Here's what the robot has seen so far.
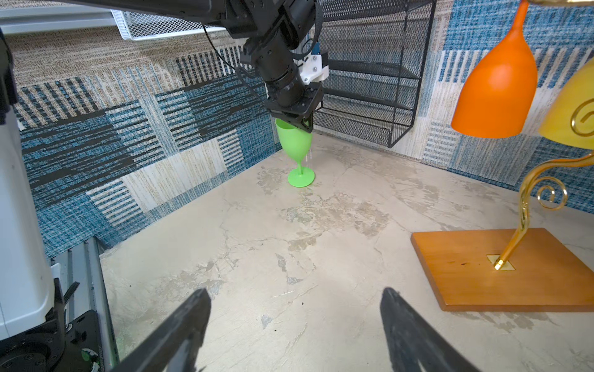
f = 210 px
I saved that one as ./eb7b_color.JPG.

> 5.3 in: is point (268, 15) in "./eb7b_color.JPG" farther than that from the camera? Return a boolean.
True
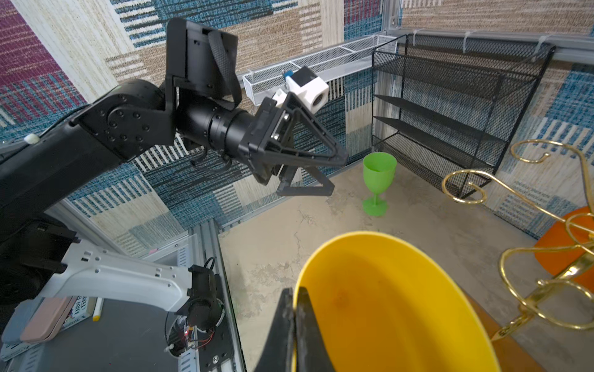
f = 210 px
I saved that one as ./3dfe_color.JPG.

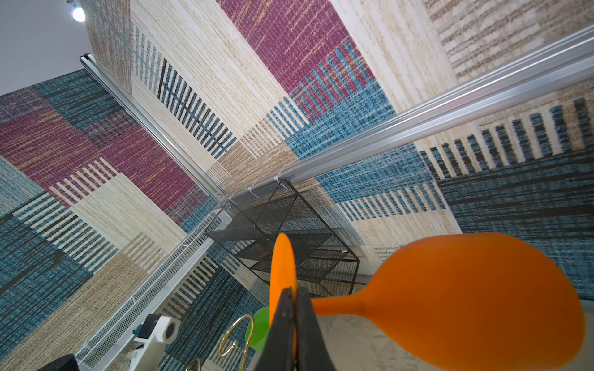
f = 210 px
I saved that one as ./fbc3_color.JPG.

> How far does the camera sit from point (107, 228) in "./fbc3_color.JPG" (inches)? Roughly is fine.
23
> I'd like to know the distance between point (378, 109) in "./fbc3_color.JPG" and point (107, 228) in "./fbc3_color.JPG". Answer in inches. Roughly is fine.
28
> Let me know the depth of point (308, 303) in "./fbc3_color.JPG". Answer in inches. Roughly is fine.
3
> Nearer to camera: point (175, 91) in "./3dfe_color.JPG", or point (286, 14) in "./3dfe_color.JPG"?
point (175, 91) in "./3dfe_color.JPG"
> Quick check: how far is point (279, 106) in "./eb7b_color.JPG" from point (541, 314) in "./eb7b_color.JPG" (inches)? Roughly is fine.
19
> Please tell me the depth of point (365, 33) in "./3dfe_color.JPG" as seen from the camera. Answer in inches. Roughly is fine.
26
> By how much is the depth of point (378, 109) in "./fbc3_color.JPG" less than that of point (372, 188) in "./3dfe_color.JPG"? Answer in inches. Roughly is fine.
11
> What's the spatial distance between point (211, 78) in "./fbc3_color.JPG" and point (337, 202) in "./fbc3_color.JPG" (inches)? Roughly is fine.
15
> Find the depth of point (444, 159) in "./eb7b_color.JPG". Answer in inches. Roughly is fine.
22
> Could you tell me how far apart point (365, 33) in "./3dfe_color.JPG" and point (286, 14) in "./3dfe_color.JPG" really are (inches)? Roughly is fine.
11
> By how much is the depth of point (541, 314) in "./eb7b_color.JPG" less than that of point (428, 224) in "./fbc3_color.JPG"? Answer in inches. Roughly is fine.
5
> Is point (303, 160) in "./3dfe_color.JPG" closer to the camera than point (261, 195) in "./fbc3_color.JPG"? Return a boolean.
True
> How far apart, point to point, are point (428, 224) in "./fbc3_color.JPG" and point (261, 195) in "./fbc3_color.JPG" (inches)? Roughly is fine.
15
